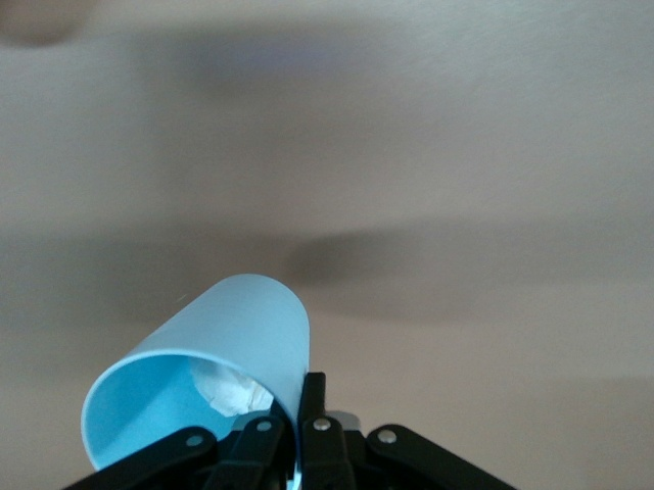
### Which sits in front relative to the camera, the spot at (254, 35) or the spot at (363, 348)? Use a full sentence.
Checking the spot at (254, 35) against the spot at (363, 348), the one with less depth is the spot at (254, 35).

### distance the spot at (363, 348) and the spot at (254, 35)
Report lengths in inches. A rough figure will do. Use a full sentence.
Going straight from the spot at (363, 348) to the spot at (254, 35) covers 8 in.

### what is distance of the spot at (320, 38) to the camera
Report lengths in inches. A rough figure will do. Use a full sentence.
From where the picture was taken, the spot at (320, 38) is about 7 in away.

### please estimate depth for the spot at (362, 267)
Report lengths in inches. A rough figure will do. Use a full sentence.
The distance between the lens and the spot at (362, 267) is 9 in.

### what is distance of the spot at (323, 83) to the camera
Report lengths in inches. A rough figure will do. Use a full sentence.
From the lens, the spot at (323, 83) is about 8 in away.

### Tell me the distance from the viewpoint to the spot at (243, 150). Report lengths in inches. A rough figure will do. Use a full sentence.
The distance from the camera to the spot at (243, 150) is 8 in.

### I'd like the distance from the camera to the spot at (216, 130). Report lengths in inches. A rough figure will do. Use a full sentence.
Looking through the camera, the spot at (216, 130) is about 8 in away.

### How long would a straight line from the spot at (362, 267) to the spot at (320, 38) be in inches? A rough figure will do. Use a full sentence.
In the real scene, the spot at (362, 267) and the spot at (320, 38) are separated by 5 in, point to point.

